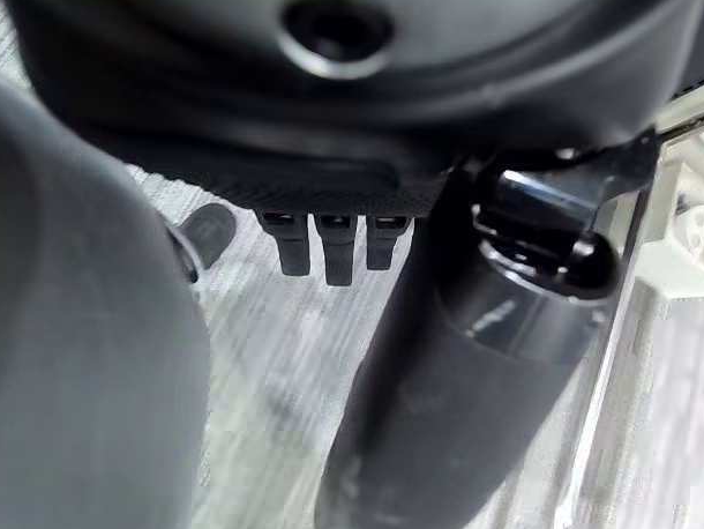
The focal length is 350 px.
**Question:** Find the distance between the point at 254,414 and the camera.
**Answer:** 57.4 centimeters

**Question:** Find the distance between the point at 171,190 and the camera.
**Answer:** 57.0 centimeters

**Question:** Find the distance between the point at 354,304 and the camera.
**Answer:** 63.4 centimeters

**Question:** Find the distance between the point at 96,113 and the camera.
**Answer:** 6.0 centimeters

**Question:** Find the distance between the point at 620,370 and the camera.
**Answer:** 77.9 centimeters

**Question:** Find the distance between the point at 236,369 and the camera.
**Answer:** 57.5 centimeters

